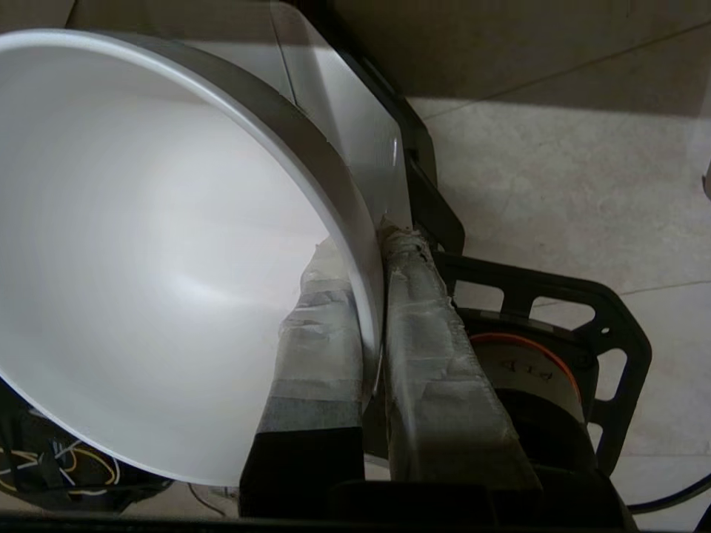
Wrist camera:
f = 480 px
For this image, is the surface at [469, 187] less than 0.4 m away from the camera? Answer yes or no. No
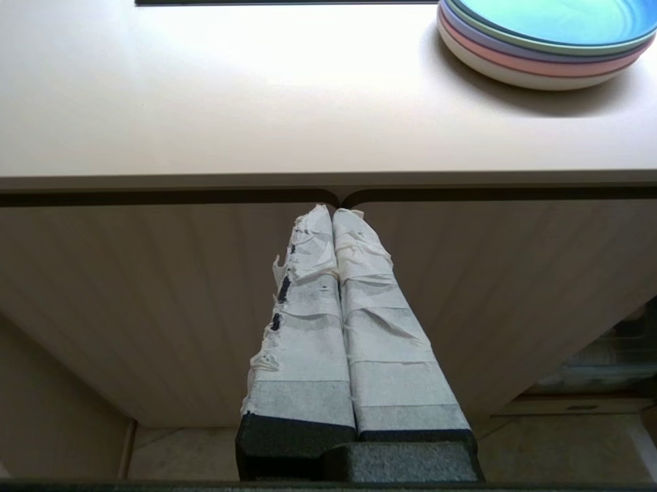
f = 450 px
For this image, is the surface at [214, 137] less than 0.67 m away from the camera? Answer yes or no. Yes
